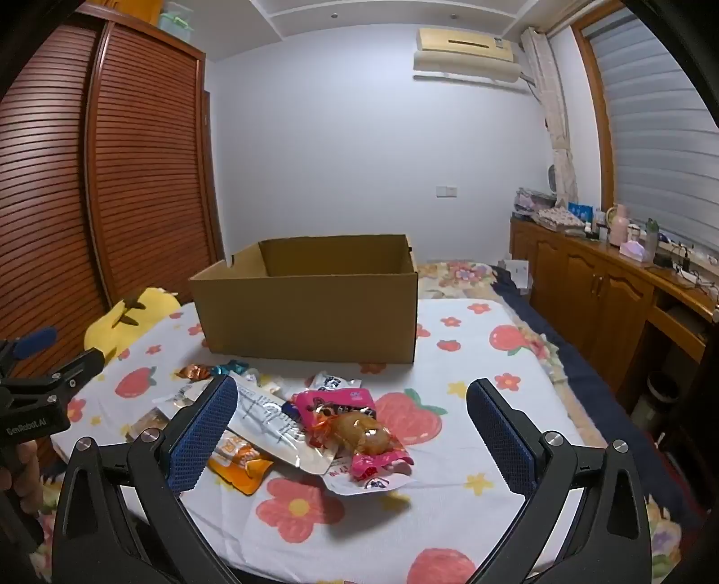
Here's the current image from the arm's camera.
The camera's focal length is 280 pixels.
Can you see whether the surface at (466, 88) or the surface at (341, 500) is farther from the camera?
The surface at (466, 88) is more distant.
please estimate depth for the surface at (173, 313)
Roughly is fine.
It's 21 inches away.
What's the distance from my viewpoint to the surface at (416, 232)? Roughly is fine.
I'd estimate 84 inches.
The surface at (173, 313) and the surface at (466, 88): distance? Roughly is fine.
Best guess: 95 inches.
